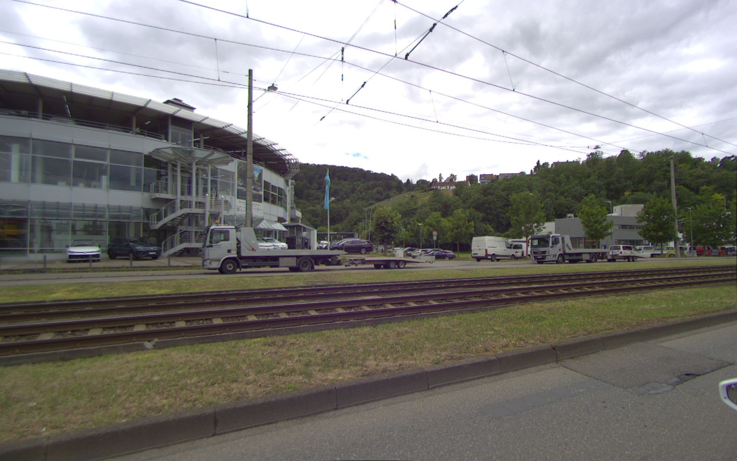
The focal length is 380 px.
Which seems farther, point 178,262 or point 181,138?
point 181,138

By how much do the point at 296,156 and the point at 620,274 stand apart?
41810 mm

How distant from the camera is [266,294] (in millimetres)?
9627

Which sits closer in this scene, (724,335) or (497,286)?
(724,335)

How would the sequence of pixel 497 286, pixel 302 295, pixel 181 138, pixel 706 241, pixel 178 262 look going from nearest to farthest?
pixel 302 295 < pixel 497 286 < pixel 178 262 < pixel 181 138 < pixel 706 241

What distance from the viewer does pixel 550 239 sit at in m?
32.9

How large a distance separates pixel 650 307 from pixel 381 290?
6422mm

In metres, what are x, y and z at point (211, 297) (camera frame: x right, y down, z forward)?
(-3.84, 1.48, 9.06)

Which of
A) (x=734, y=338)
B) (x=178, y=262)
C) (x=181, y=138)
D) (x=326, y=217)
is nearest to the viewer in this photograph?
(x=734, y=338)

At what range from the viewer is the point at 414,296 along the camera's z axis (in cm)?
988

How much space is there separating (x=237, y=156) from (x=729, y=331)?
132ft

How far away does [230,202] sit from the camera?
3412 centimetres

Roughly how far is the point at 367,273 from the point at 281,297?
18.9 feet

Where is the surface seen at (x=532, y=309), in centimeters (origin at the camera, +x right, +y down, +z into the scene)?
(318, 144, 748)

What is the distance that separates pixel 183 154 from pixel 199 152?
12.9 ft

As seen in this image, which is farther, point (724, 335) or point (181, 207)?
point (181, 207)

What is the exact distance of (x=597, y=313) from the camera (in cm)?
673

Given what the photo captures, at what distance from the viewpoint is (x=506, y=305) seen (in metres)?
7.98

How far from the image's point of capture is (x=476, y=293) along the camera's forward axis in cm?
1083

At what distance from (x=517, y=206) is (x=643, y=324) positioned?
1455 inches

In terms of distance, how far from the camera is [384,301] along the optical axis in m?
9.27

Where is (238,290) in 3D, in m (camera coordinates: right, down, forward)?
(-3.76, 1.57, 10.75)

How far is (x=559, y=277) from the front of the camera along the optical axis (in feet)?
49.9
